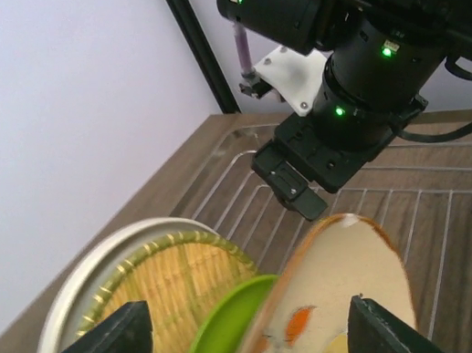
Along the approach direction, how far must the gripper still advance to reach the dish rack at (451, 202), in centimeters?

27.6 centimeters.

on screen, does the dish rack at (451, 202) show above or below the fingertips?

Above.

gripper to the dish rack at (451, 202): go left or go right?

Right.

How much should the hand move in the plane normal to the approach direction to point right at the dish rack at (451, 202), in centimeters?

Right by 22.3 centimeters, down by 10.3 centimeters.

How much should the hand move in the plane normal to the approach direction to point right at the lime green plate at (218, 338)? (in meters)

Left by 0.019 meters, down by 0.104 meters.

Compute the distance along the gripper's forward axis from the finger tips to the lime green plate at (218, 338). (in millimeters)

90 millimeters.

